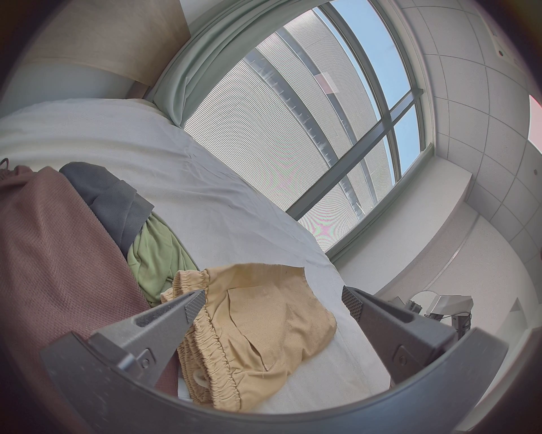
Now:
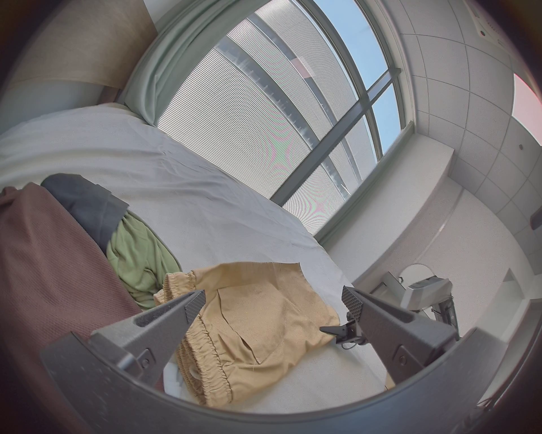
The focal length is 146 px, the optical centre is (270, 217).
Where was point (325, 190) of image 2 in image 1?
[340, 207]
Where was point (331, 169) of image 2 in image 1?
[347, 186]
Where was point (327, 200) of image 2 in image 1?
[341, 218]
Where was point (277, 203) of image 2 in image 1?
[293, 217]
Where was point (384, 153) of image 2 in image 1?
[403, 174]
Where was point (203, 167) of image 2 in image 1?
[224, 175]
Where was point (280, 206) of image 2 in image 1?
[296, 220]
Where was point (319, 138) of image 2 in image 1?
[338, 156]
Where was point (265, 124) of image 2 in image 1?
[287, 137]
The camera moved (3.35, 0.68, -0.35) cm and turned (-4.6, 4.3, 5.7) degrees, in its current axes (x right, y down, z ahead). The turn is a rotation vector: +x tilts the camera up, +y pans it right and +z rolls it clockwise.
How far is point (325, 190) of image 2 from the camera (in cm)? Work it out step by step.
In image 1: (340, 207)
Lens distortion: small
Corrected for the turn = (340, 207) rotated by (4.6, -4.3, -5.7) degrees = (326, 189)
Shift in x = 326 - 325 = 1 px, too small to triangulate
Depth by eye: about 177.9 cm
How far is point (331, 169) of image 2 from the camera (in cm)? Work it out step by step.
In image 1: (347, 186)
Lens distortion: too large to triangulate
Depth by eye: about 162.1 cm
